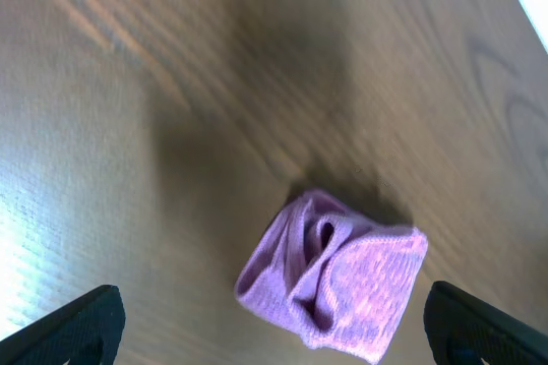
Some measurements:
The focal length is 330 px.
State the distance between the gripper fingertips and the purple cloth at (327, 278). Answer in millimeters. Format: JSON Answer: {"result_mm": 130}
